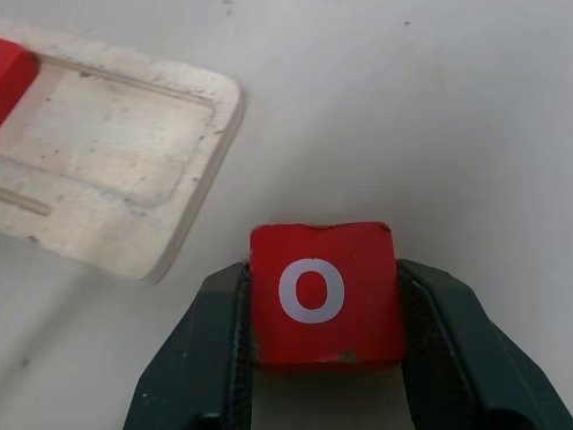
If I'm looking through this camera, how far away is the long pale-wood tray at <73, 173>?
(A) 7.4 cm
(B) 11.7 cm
B
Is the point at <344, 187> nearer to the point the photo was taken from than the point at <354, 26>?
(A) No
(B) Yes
B
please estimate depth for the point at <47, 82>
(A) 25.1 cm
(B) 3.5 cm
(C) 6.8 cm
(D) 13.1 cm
D
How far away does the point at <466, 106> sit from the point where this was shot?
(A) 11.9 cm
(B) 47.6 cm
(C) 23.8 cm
A
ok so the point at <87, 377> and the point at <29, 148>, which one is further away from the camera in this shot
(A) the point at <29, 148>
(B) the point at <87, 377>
A
